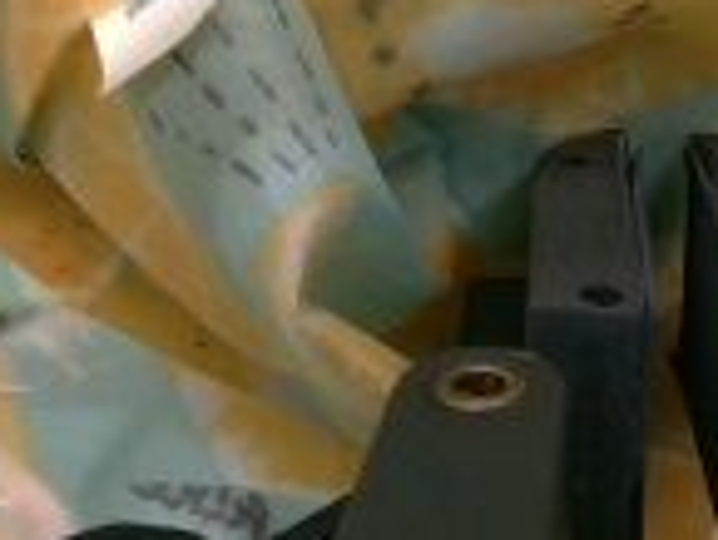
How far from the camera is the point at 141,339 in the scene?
0.308 ft

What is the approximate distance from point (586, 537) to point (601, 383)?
0.038 ft

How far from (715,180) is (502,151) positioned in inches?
0.73

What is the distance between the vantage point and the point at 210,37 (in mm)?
79

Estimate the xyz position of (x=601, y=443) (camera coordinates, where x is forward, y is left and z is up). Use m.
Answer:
(0.075, -0.017, -0.012)

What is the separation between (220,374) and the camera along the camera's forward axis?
95 millimetres

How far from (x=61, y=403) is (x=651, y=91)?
5.5 centimetres

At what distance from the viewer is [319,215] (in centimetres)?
8.4

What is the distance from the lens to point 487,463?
6.3cm

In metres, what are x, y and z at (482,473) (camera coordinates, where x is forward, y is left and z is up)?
(0.063, -0.007, -0.012)

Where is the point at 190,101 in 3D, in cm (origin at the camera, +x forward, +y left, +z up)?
(8.1, 1.2, 1.2)

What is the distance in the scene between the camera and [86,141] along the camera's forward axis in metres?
0.09

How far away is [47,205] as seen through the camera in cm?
9.2

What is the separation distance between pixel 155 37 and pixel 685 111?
1.71 inches

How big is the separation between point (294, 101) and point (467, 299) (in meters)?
0.03

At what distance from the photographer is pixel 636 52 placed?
0.08 m

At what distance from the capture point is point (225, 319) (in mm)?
90

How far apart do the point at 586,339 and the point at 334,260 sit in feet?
0.07
